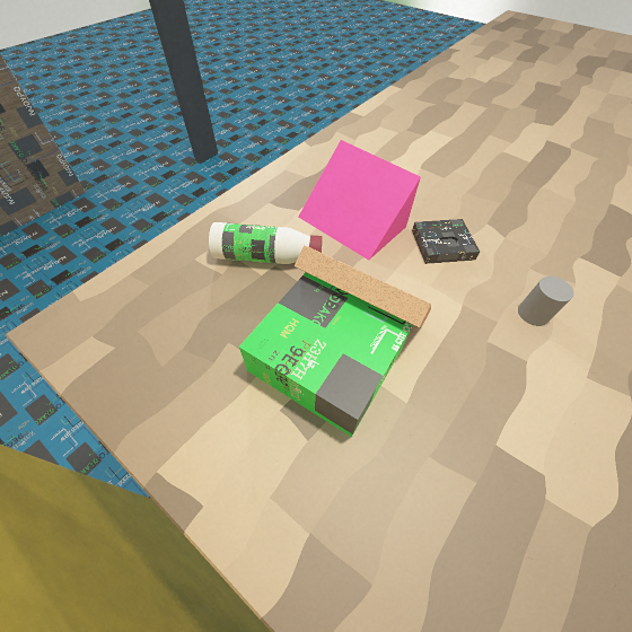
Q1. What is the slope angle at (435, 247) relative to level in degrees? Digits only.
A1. 2

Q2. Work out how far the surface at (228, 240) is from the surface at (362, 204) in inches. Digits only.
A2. 6.7

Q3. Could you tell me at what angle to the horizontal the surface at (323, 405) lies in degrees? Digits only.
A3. 89

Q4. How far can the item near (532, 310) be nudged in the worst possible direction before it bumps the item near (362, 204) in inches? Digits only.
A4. 6.6

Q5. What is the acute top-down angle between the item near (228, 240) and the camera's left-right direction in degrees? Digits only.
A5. 6

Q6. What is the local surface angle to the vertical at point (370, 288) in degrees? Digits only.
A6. 53

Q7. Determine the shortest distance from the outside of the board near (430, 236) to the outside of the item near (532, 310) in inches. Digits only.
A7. 3.0

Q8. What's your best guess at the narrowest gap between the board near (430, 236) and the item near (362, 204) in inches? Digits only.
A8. 0.4

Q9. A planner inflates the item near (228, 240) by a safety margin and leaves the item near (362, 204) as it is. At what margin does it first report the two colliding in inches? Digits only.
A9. 1.3

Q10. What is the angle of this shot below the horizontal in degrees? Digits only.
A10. 55

